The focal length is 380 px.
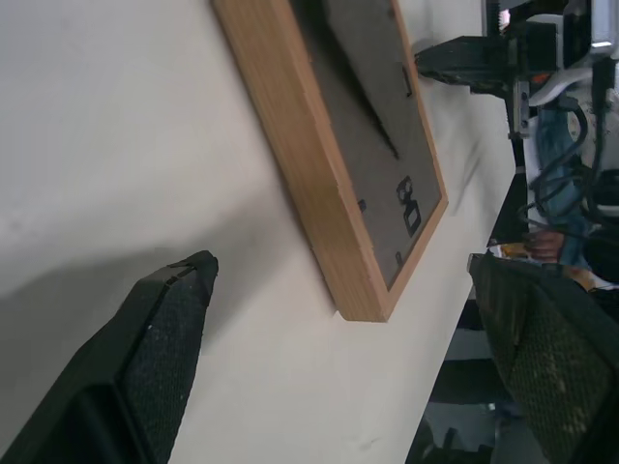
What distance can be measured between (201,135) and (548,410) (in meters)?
0.109

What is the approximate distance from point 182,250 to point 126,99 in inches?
1.67

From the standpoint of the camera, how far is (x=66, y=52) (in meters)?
0.087

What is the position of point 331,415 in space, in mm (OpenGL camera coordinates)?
(9, -76, -158)

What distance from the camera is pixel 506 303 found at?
8.1 centimetres

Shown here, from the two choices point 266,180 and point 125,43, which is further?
point 266,180

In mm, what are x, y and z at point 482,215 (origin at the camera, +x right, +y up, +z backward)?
(179, 19, -395)

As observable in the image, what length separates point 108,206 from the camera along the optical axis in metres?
0.093

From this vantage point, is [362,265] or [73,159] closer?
[73,159]

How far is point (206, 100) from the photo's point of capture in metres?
0.119

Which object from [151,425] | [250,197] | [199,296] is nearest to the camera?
[151,425]

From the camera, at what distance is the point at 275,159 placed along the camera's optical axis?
5.61 inches

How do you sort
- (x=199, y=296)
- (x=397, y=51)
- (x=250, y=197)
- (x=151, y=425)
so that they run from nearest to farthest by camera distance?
(x=151, y=425)
(x=199, y=296)
(x=250, y=197)
(x=397, y=51)

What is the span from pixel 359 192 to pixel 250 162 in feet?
0.138

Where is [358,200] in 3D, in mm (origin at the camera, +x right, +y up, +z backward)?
(18, 12, -144)

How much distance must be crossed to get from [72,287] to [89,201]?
20 millimetres

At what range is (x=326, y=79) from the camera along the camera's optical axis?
5.16 inches

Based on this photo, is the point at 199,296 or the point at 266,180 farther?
the point at 266,180

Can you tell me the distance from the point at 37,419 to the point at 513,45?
303 millimetres

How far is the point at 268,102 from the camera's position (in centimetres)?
12.9

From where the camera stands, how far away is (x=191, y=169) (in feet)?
0.368

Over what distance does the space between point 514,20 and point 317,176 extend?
9.06 inches

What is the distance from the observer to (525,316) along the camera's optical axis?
0.245 feet
